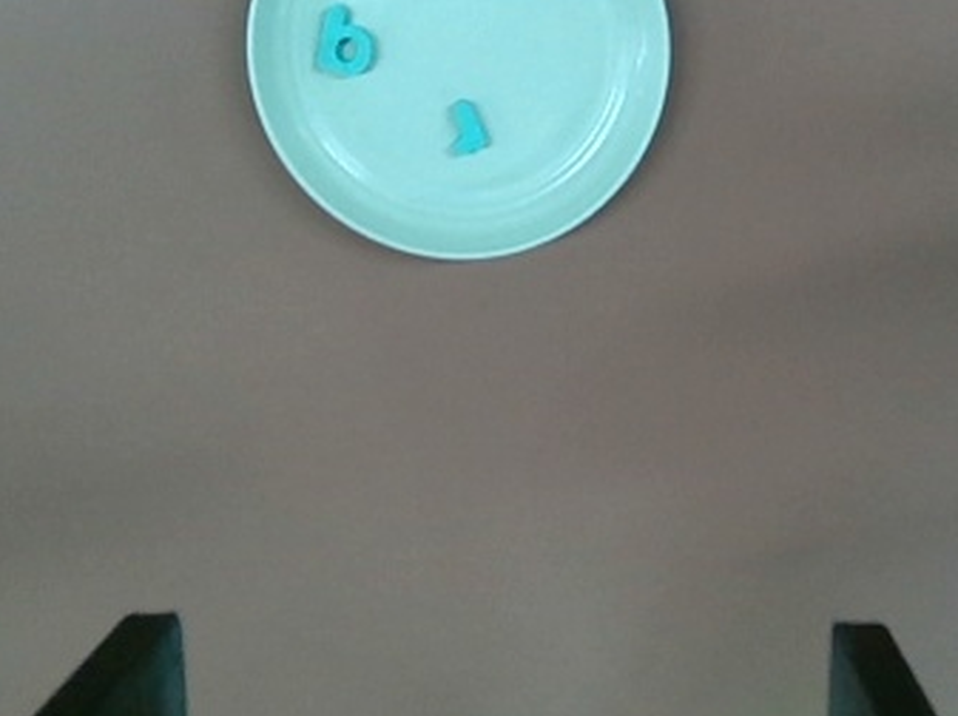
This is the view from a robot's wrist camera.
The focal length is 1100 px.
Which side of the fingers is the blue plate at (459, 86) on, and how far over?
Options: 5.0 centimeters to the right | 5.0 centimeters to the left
5.0 centimeters to the left
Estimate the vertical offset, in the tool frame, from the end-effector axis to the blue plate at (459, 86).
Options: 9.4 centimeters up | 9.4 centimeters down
9.4 centimeters up
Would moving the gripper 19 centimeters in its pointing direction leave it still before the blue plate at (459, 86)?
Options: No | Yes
Yes
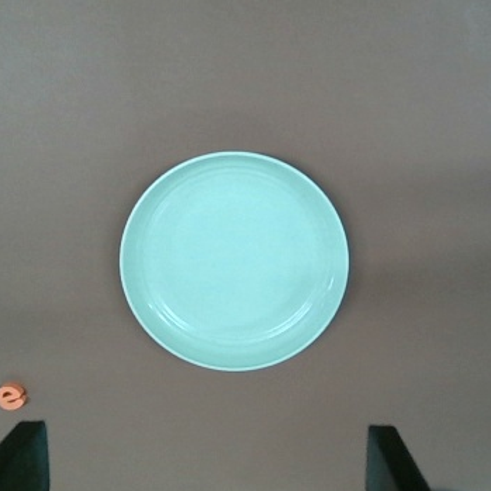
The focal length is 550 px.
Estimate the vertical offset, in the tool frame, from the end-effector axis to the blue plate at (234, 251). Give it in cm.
1.0 centimeters up
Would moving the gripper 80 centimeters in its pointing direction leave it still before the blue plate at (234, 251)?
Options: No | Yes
No
